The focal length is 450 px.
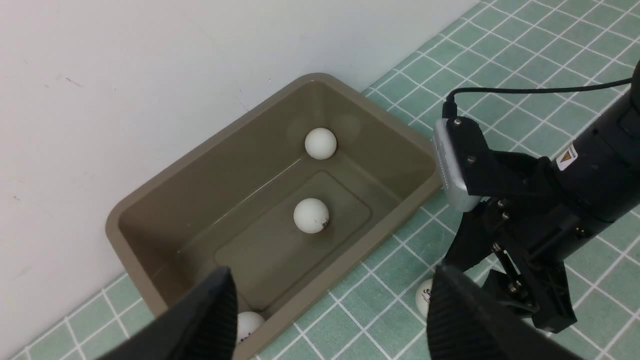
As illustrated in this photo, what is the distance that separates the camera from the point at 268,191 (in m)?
0.57

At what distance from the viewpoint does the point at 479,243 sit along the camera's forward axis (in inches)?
13.94

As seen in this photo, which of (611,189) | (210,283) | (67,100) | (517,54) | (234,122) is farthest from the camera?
(517,54)

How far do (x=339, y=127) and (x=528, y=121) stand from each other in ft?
0.81

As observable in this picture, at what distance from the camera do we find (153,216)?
483mm

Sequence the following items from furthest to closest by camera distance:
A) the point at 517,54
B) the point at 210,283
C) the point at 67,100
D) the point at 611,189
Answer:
the point at 517,54 → the point at 67,100 → the point at 611,189 → the point at 210,283

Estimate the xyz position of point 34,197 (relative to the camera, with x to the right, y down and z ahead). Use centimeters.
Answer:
(-26.4, 1.1, 41.8)

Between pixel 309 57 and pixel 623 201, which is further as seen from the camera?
pixel 309 57

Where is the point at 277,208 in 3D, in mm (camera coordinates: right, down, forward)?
(-54, 28, 549)

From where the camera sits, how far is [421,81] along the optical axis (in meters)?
0.66

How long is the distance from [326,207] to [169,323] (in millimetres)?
454

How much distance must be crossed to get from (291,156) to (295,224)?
112 mm

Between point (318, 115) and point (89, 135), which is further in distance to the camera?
point (318, 115)

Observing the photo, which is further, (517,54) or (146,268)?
(517,54)

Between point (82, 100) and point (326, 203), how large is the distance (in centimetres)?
27.7

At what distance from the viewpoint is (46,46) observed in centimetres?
34.7

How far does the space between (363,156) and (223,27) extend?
0.717ft

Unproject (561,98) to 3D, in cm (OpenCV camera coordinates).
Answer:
(31.6, -11.5, 59.9)

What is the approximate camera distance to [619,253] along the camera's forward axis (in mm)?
458

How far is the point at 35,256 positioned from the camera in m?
0.46

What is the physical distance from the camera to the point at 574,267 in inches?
17.92

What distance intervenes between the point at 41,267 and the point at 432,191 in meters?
0.40

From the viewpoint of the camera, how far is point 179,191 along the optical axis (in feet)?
1.60
